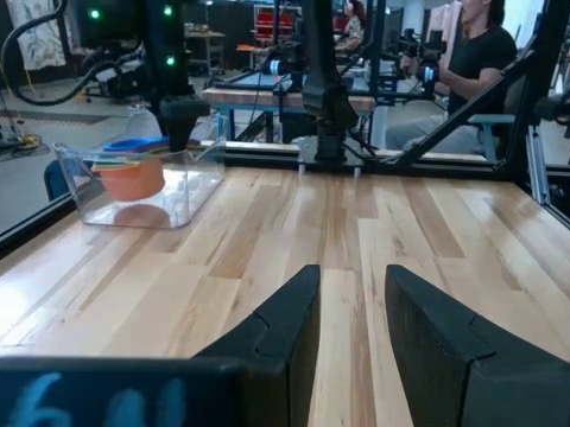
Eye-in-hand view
Operator: Is the surface at [37, 261] at less than 90 centimeters from the camera? Yes or no?
Robot: yes
Operator: Could you estimate how far the surface at [169, 122] is from the camera? Reply in plain English.
Robot: Estimated at 50.6 centimeters.
Operator: Guess how far the surface at [18, 331] is from the lens. Reply in plain English.
Robot: That's 35.4 centimeters.
Operator: How far is the surface at [242, 204] from where the picture was taken? Reply in plain English.
Robot: It's about 60.7 centimeters away.
Operator: Compare the surface at [40, 55] with the surface at [203, 306]: which one is closer to the camera? Reply in plain English.
Robot: Pretty sure it's the surface at [203, 306].
Operator: In the actual world, the surface at [203, 306] is how far from the surface at [438, 274]? Reply in plain English.
Robot: approx 26.0 centimeters
Operator: Depth reading at the surface at [438, 274]? Reply in plain English.
Robot: The surface at [438, 274] sits about 42.7 centimeters away.
Operator: how far is it the surface at [18, 331] to the surface at [37, 261]
Reply in plain English.
Robot: It comes to 12.2 centimeters.
